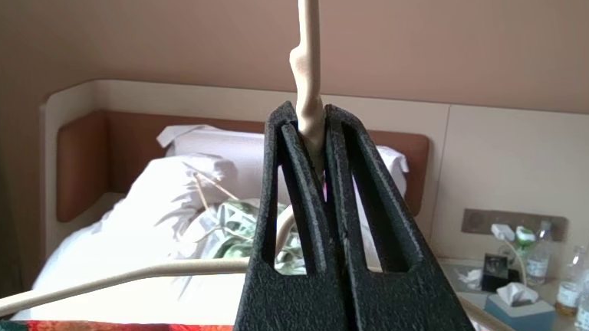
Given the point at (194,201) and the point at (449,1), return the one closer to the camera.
point at (194,201)
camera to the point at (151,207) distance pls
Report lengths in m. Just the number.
1.05
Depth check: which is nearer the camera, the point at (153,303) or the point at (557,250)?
point at (153,303)
